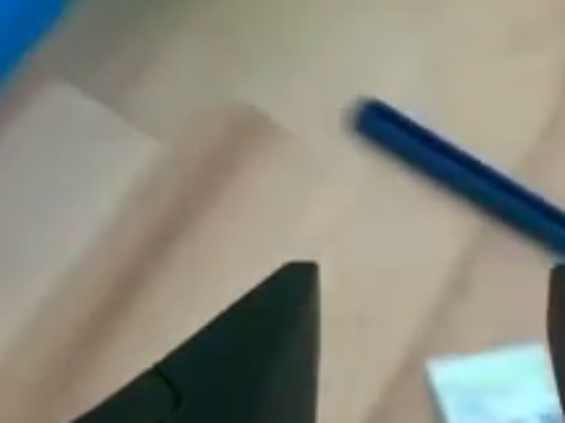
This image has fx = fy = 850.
- sensor-to-razor at pixel column 526, row 206 distance: 25.5 centimeters.
- point column 11, row 93 depth value: 25.8 centimeters.
- line length the razor at pixel column 526, row 206 to point column 237, row 124: 9.2 centimeters.
- point column 561, row 69 distance to camera: 27.6 centimeters.
- measured depth of point column 390, row 390: 24.2 centimeters.
- point column 526, row 119 camera range: 27.0 centimeters.
- point column 201, row 258 distance from viewpoint: 24.8 centimeters.
